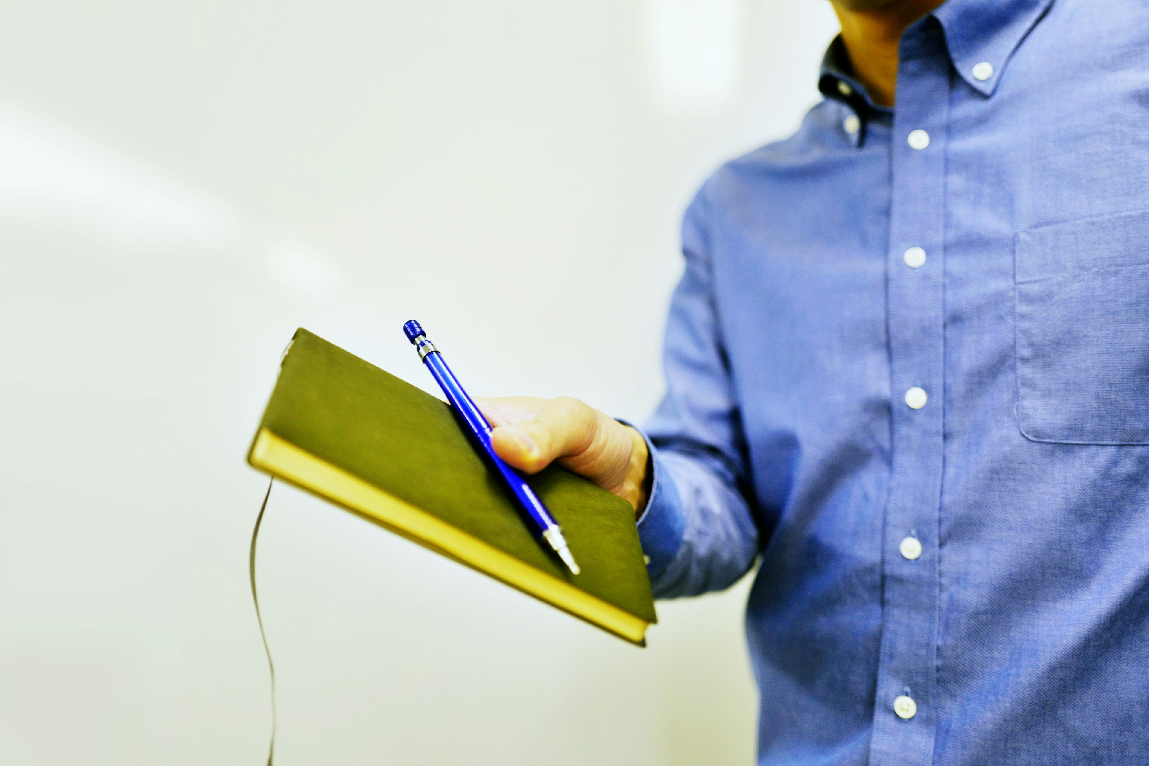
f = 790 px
Which object, the blue pen or the notebook cover, has the longer longest side? The notebook cover.
What's the distance between the blue pen at pixel (484,443) and the notebook cover at pixel (449,470)? Answer in centimetres. Roughly is fine. 4cm.
camera to the blue pen distance pls
Answer in centimetres. Roughly is fine. 38cm.
In this picture, how far from the camera is the notebook cover? Answer in centimetres. Roughly is fine. 34cm.
